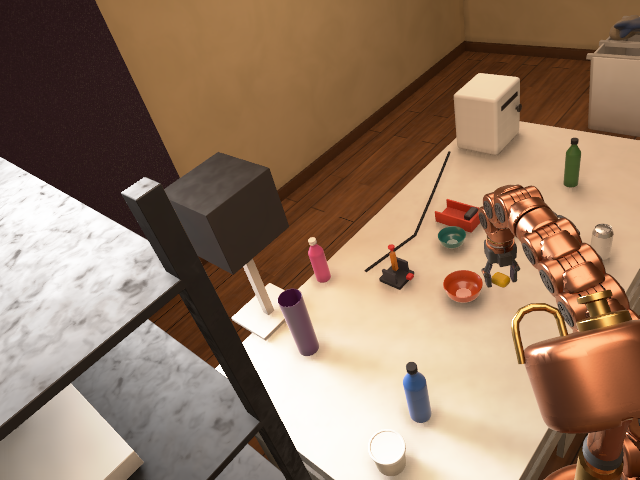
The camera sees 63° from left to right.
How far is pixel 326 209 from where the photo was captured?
3562 mm

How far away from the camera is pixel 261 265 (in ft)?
10.725

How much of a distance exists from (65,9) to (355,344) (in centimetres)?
179.9

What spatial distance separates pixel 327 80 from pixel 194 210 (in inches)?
103.29

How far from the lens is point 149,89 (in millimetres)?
2787

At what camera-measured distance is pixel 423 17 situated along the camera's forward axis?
4.378m

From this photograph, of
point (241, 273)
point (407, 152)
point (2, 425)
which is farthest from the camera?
point (407, 152)

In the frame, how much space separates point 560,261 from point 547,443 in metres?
0.636

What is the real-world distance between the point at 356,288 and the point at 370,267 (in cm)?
10.6

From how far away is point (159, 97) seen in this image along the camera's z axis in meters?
2.843

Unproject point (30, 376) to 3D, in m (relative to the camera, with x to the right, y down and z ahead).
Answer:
(-0.367, 0.173, 0.661)

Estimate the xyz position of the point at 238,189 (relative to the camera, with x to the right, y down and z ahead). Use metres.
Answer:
(-0.223, -0.138, 1.427)

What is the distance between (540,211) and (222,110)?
247.1 cm

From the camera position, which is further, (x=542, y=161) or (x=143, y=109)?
(x=143, y=109)

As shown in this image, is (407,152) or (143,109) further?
(407,152)

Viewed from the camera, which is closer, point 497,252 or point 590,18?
point 497,252

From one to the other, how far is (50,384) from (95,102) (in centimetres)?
200.5

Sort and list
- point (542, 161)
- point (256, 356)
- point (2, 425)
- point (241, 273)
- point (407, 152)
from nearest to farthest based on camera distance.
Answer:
point (2, 425) < point (256, 356) < point (542, 161) < point (241, 273) < point (407, 152)

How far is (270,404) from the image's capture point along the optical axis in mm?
983

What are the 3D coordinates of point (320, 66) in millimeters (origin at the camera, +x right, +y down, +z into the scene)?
(4, -1220, 3667)

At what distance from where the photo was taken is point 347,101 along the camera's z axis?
3.988 m

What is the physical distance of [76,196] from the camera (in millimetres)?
2415

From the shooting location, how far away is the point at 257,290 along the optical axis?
5.751ft
